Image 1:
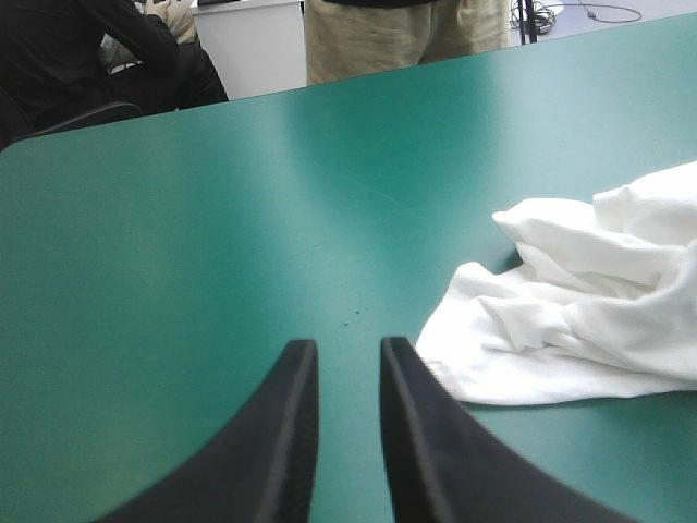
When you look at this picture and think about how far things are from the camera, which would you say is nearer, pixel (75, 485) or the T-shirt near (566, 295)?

pixel (75, 485)

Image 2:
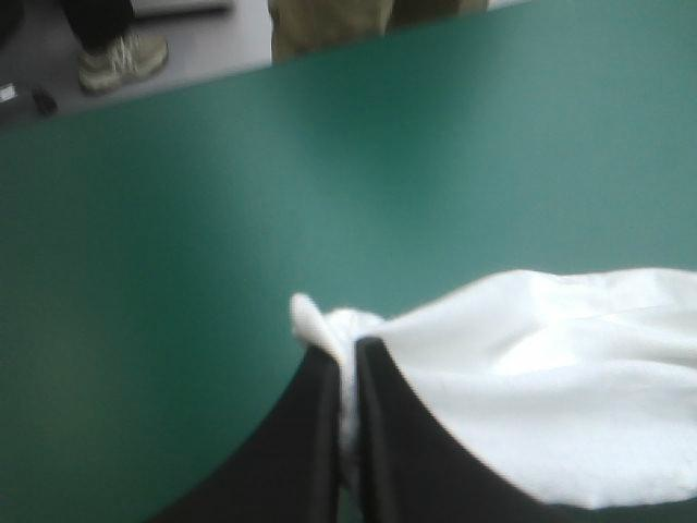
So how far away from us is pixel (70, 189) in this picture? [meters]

about 0.503 metres

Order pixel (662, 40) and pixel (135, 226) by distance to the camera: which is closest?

pixel (135, 226)

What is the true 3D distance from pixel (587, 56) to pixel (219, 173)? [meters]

about 0.393 metres

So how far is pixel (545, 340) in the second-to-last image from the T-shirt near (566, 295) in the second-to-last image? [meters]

about 0.039 metres

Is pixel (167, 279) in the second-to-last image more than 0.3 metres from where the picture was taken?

yes

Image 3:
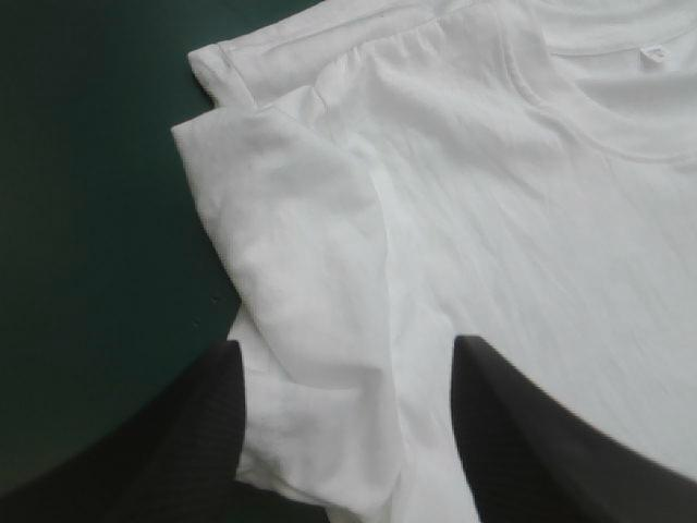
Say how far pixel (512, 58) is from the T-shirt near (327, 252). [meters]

about 0.161 metres

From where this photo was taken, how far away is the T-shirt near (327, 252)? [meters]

about 0.231 metres

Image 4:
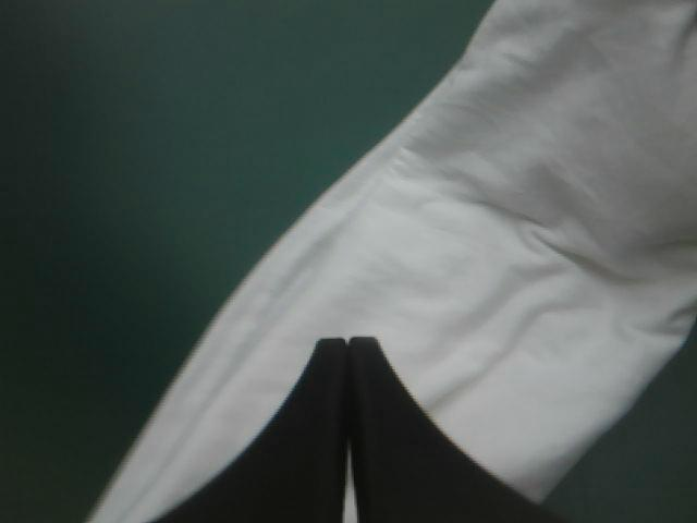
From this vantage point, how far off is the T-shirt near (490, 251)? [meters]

about 0.262 metres

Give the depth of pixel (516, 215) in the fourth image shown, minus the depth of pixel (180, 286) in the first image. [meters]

-0.153 metres

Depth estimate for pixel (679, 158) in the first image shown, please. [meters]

about 0.473 metres

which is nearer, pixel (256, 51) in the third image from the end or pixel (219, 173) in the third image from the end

pixel (219, 173) in the third image from the end

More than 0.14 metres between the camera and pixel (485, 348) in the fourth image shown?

yes

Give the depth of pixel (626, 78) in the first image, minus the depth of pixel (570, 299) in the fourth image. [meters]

0.365 metres

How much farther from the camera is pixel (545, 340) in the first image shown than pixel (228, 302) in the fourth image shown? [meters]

0.056 metres

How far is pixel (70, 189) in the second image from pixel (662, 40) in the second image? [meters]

about 0.612 metres

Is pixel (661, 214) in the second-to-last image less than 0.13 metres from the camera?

no

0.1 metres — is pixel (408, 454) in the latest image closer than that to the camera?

yes

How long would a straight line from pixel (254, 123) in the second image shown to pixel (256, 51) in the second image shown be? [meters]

about 1.469 metres

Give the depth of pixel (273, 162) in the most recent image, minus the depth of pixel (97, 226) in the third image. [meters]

0.040 metres

